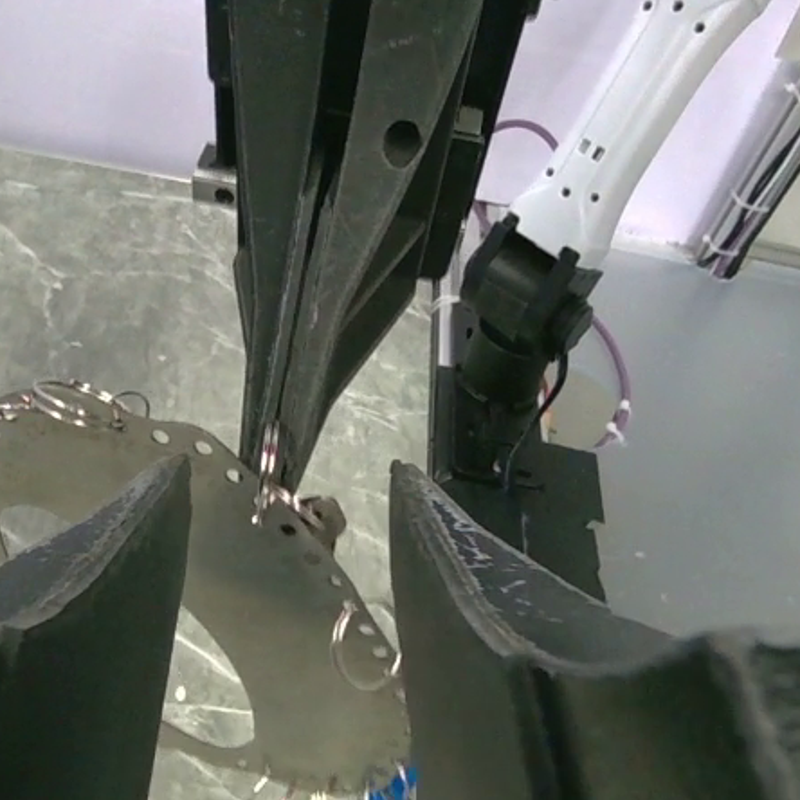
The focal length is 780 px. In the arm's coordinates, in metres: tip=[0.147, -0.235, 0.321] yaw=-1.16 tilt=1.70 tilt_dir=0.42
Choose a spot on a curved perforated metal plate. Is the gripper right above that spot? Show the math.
Curved perforated metal plate: at (267, 581)
Where the gripper would land: (278, 558)
Gap right in the picture ~ -0.002 m
Gap up in the picture ~ -0.002 m
Picture right, in the arm's axes = (cos(yaw), sin(yaw)) = (cos(-1.16), sin(-1.16)) = (0.399, -0.917)
Picture up, in the arm's axes = (-sin(yaw), cos(yaw)) = (0.917, 0.399)
Move = gap right * picture right + gap up * picture up = -0.002 * (0.399, -0.917) + (-0.002) * (0.917, 0.399) = (-0.003, 0.001) m
Goal = tip + move = (0.147, -0.235) + (-0.003, 0.001) = (0.144, -0.234) m
Distance to move = sqrt((-0.003)**2 + 0.001**2) = 0.003 m
Lined up (within 0.02 m)? 0.003 < 0.02, so yes
